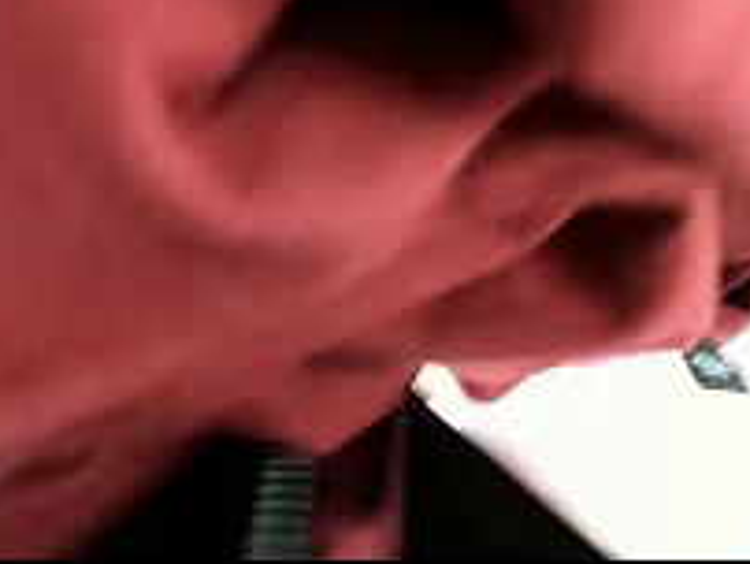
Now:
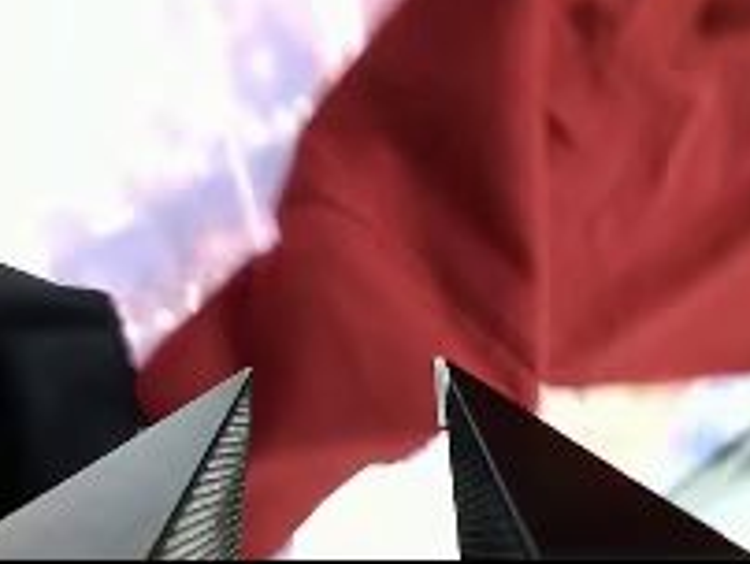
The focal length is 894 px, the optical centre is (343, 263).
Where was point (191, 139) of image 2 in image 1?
out of view
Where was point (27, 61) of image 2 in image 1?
out of view
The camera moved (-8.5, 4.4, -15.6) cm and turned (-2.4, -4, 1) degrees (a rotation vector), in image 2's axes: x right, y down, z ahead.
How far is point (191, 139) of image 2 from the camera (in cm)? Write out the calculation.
Match in image 1: out of view, so can't triangulate
Estimated depth ≈ 26.9 cm
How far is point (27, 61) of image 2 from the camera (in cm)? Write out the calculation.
Match in image 1: out of view, so can't triangulate
Estimated depth ≈ 24.0 cm
